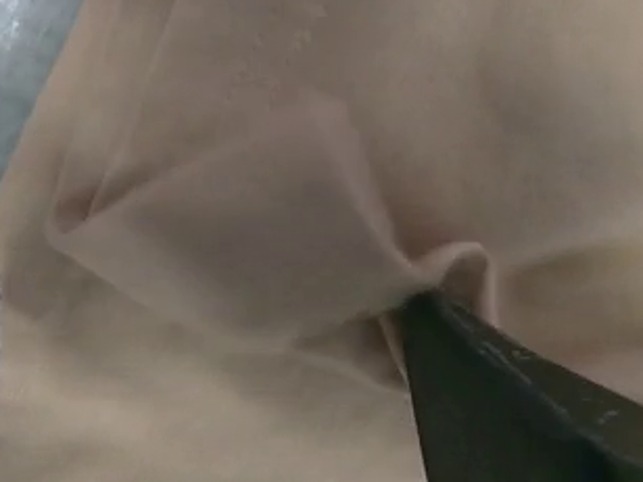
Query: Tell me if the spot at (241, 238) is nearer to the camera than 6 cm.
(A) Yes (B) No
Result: (B)
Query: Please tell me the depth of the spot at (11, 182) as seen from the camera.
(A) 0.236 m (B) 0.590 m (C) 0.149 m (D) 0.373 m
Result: (C)
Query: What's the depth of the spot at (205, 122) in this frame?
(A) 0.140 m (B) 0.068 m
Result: (A)
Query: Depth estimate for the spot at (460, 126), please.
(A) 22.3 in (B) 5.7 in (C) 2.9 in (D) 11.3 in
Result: (B)
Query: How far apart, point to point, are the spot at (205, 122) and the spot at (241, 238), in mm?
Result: 22 mm
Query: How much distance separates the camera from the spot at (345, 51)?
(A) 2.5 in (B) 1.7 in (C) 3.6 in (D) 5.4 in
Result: (D)
